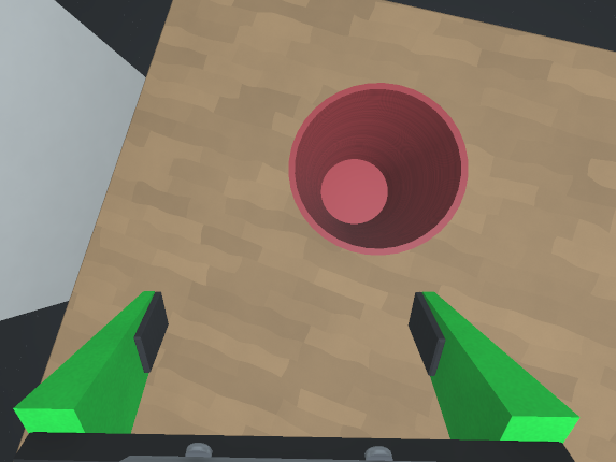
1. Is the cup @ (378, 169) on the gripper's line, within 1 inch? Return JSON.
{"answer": false}
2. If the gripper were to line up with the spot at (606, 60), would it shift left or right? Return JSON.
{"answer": "right"}
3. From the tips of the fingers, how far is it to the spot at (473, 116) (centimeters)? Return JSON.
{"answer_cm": 23.0}
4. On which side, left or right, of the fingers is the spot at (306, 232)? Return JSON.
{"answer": "right"}
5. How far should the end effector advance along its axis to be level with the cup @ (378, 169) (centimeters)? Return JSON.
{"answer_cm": 16.2}
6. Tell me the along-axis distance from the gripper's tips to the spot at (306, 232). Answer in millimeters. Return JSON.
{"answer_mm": 146}
